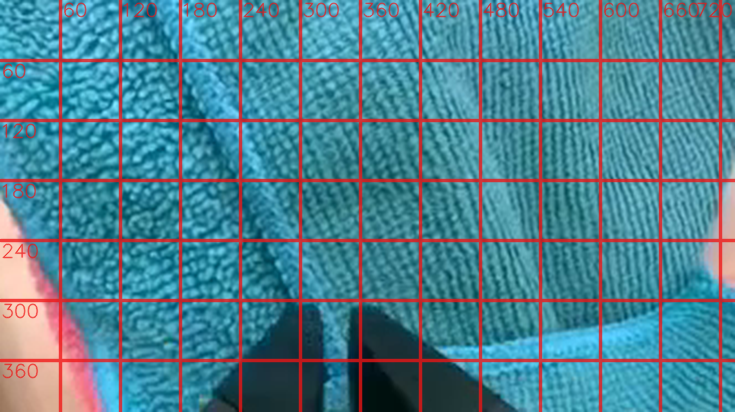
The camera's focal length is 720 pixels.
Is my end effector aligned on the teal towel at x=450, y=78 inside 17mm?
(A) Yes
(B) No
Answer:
B
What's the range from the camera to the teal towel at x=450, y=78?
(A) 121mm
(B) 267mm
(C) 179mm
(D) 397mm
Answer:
A
